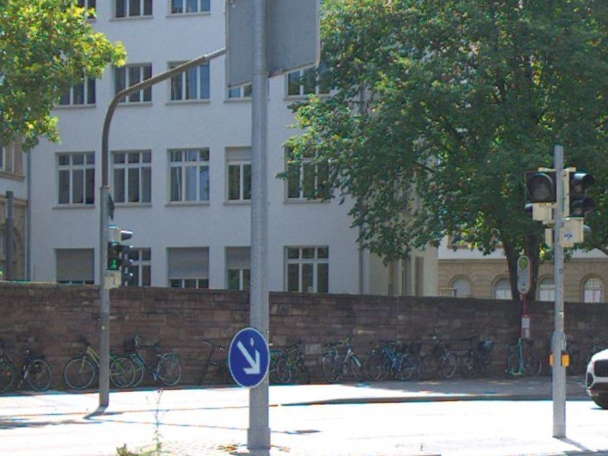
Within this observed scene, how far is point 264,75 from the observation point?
580 inches

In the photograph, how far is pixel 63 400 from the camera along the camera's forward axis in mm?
29192

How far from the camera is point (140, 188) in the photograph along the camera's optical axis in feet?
173

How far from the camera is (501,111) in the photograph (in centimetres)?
3909

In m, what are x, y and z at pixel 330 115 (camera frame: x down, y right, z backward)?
(-3.22, 0.82, -42.12)

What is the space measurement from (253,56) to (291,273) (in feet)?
130

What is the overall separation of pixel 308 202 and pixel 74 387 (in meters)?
20.2

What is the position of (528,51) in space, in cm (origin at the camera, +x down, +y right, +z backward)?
(-469, 626, -3865)

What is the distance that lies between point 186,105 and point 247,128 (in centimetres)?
271

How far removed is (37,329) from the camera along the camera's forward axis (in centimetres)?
3094

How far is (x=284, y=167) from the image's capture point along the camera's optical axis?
166 feet

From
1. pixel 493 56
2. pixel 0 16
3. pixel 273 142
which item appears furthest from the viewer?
pixel 273 142

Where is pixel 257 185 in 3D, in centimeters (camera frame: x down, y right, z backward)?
(-147, -167, -5118)

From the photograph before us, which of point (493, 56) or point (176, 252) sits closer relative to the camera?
point (493, 56)

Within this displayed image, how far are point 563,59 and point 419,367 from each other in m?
9.09

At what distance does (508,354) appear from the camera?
4214 cm

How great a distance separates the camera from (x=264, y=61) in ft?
48.0

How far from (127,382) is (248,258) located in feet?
63.8

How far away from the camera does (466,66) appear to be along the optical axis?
39809 millimetres

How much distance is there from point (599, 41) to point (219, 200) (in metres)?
17.5

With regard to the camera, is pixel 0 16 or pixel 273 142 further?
pixel 273 142

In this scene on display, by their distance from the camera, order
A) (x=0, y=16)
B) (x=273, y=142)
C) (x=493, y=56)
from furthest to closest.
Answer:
(x=273, y=142), (x=493, y=56), (x=0, y=16)

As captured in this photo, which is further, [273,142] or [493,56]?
[273,142]
